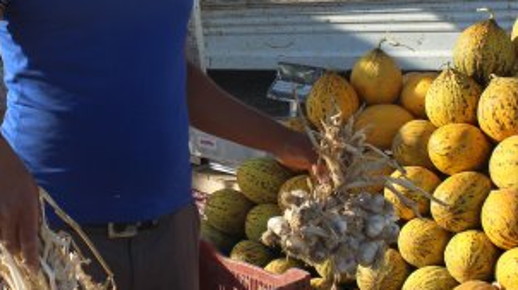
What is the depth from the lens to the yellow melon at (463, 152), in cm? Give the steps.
Edges: (426, 148), (491, 148)
True span parallel to the image plane ≈ 23.9 cm
Apparent span = 491 − 426 = 65 px
Focal length ≈ 1030 px
Depth = focal length × true span / apparent span = 1030 × 23.9 / 65 = 378.7 cm
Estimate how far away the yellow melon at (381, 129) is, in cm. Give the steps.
Edges: (399, 105), (369, 143)
True span parallel to the image plane ≈ 19.5 cm
Apparent span = √((399 − 369)² + (143 − 105)²) = 48 px
Depth = focal length × true span / apparent span = 1030 × 19.5 / 48 = 418.4 cm
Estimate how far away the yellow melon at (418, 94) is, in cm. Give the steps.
Edges: (426, 72), (413, 117)
True span parallel to the image plane ≈ 19.1 cm
Apparent span = √((426 − 413)² + (117 − 72)²) = 47 px
Depth = focal length × true span / apparent span = 1030 × 19.1 / 47 = 418.6 cm
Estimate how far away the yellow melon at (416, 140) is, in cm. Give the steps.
Edges: (413, 118), (413, 166)
True span parallel to the image plane ≈ 18.2 cm
Apparent span = 166 − 118 = 48 px
Depth = focal length × true span / apparent span = 1030 × 18.2 / 48 = 390.5 cm
